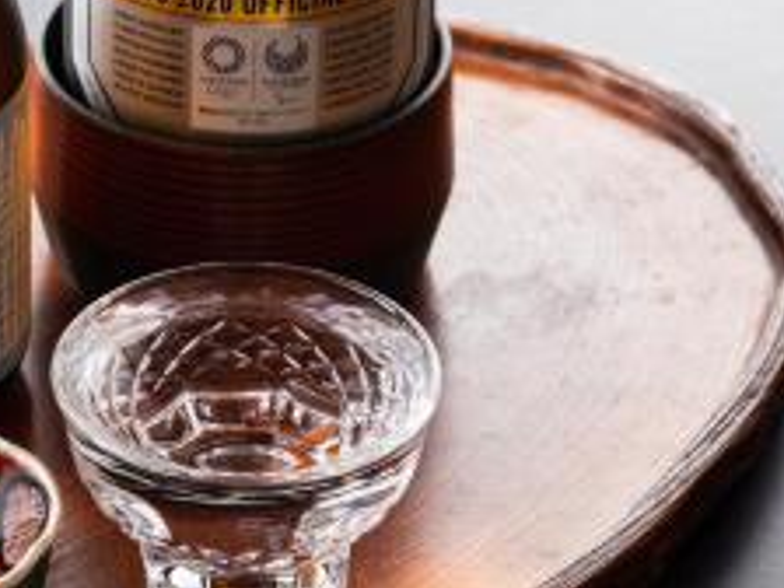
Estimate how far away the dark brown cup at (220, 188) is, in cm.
90.6
